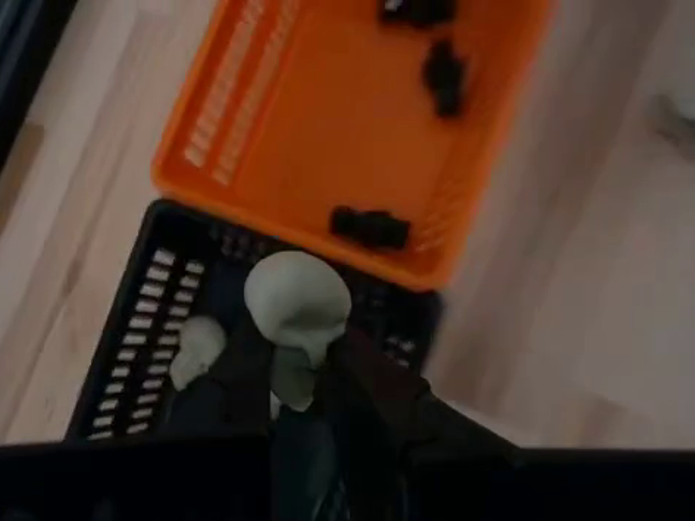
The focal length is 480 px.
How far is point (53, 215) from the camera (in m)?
0.250
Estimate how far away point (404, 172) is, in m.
0.215
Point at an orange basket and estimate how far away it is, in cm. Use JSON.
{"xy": [306, 133], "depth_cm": 22.6}
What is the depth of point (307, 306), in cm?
10.0
